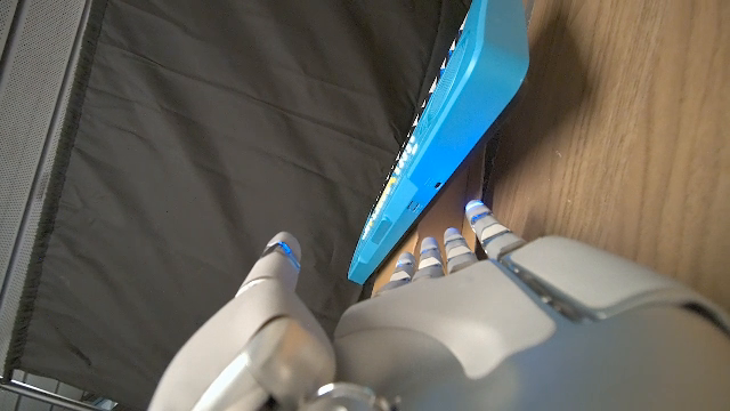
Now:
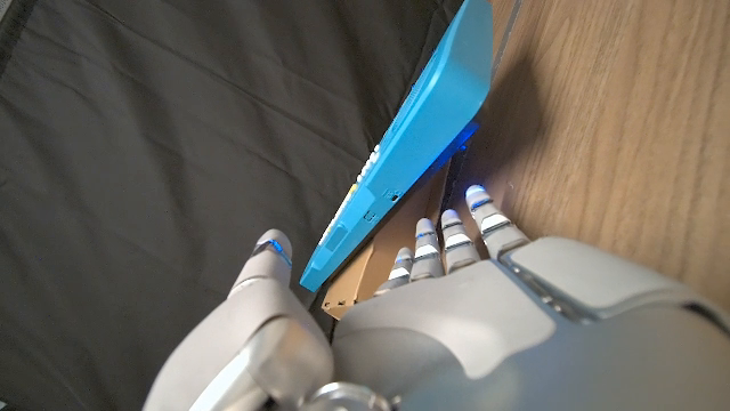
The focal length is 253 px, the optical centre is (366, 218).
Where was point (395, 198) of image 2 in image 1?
[438, 185]
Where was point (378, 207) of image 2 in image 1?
[421, 196]
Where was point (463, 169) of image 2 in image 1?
[501, 146]
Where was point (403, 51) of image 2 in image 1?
[419, 33]
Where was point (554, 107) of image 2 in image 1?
[599, 65]
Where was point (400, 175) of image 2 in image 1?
[442, 162]
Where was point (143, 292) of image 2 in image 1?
[211, 302]
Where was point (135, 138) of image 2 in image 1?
[186, 166]
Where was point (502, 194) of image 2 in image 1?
[549, 164]
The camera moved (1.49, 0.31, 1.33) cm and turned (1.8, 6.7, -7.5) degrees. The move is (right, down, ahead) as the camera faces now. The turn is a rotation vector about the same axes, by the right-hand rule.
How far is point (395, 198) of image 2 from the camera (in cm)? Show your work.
In image 1: (438, 185)
Lens distortion: small
With the camera's turn undone = (438, 185) rotated by (-1.8, -6.7, 7.5) degrees = (410, 201)
Parallax in x = 410 − 395 = 15 px
Pixels from centre = 410 − 366 = 44 px
Depth = (focal length × move right − pixels from centre × move ahead) ÷ parallax = (253 × 1.49 − 44 × 1.33) ÷ 15 = (376.97 − 58.52) ÷ 15 = 318.45 ÷ 15 = 21.2 cm
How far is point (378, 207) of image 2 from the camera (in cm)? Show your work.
In image 1: (421, 196)
Lens distortion: small
With the camera's turn undone = (421, 196) rotated by (-1.8, -6.7, 7.5) degrees = (392, 210)
Parallax in x = 392 − 378 = 14 px
Pixels from centre = 392 − 366 = 26 px
Depth = (focal length × move right − pixels from centre × move ahead) ÷ parallax = (253 × 1.49 − 26 × 1.33) ÷ 14 = (376.97 − 34.58) ÷ 14 = 342.39 ÷ 14 = 24.5 cm
